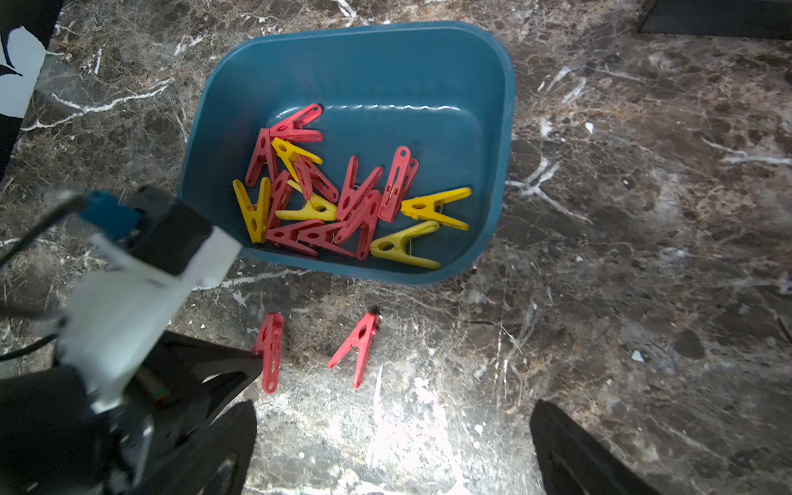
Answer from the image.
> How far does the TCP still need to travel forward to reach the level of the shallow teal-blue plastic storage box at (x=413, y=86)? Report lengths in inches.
Approx. 7.9 inches.
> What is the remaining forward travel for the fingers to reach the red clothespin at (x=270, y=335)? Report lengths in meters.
That'd be 0.107 meters.
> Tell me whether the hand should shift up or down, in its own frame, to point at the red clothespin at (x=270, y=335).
In the gripper's frame, pointing straight at the red clothespin at (x=270, y=335) requires the gripper to move down.
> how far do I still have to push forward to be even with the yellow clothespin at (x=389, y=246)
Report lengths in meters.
0.149 meters from the fingertips.
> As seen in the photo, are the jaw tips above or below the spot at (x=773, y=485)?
In the photo, the jaw tips are above the spot at (x=773, y=485).
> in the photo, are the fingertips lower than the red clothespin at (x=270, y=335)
Yes.
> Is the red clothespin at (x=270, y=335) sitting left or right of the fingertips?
The answer is left.
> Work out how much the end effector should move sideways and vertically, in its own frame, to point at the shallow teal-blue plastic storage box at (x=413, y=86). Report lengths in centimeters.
The gripper should go 1.6 centimeters right and 10.1 centimeters up.
